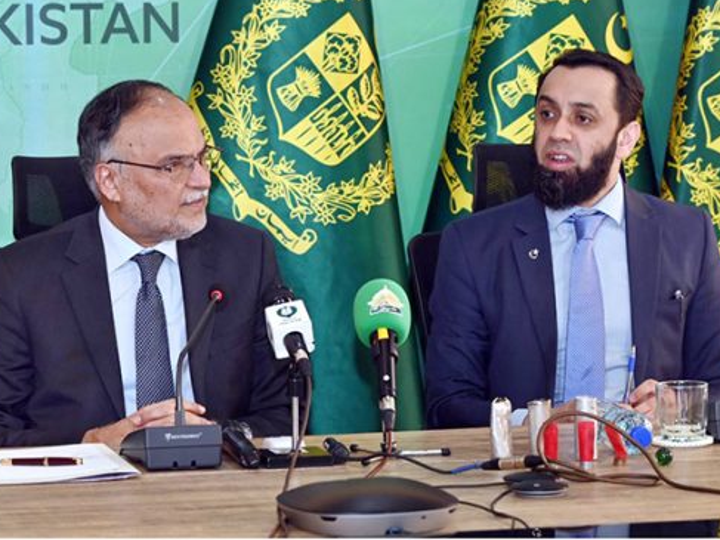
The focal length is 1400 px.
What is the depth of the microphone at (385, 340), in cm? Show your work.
Edge pixels: (359, 287), (394, 428)
True size across the view ≈ 28.3 cm
Size in pixels = √((394 - 359)² + (428 - 287)²) = 145 px
Depth = focal length × true size / size in pixels = 1400 × 28.3 / 145 = 273.2 cm
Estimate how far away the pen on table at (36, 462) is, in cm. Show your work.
Edge pixels: (0, 461), (82, 461)
True size across the view ≈ 16.3 cm
Size in pixels = 82 - 0 = 82 px
Depth = focal length × true size / size in pixels = 1400 × 16.3 / 82 = 278.3 cm
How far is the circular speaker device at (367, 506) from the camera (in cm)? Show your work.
Edge pixels: (277, 506), (456, 506)
True size across the view ≈ 29.3 cm
Size in pixels = 456 - 277 = 179 px
Depth = focal length × true size / size in pixels = 1400 × 29.3 / 179 = 229.2 cm
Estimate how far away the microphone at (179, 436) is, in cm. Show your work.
Edge pixels: (220, 289), (124, 457)
True size across the view ≈ 38.5 cm
Size in pixels = √((220 - 124)² + (457 - 289)²) = 193 px
Depth = focal length × true size / size in pixels = 1400 × 38.5 / 193 = 279.3 cm
